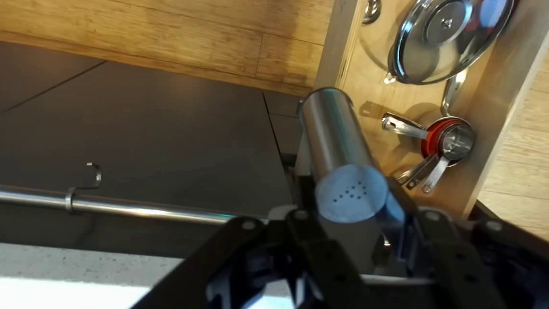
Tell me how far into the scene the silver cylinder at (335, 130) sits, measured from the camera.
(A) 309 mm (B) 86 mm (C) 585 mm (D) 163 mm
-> D
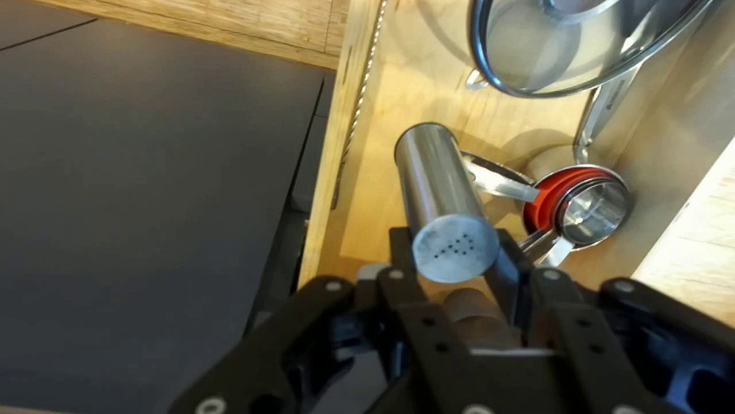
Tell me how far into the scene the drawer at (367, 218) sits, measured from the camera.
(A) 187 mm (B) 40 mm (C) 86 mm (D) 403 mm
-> D
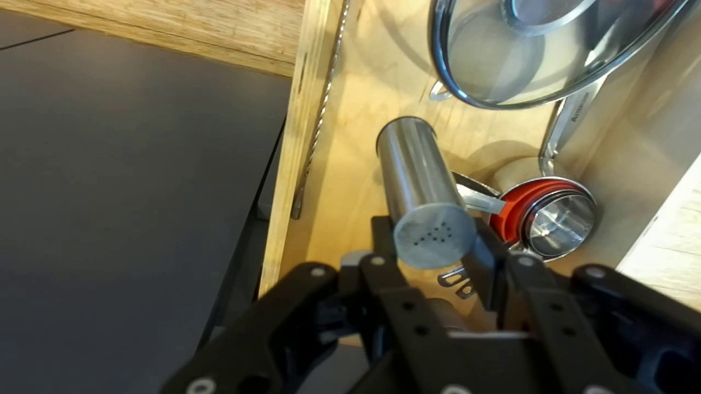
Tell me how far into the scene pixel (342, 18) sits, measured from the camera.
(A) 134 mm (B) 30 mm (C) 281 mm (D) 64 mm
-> C
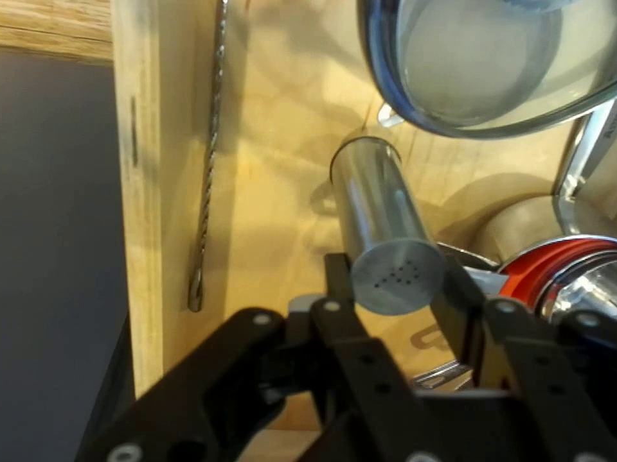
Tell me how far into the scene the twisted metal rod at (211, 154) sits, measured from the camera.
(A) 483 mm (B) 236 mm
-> B
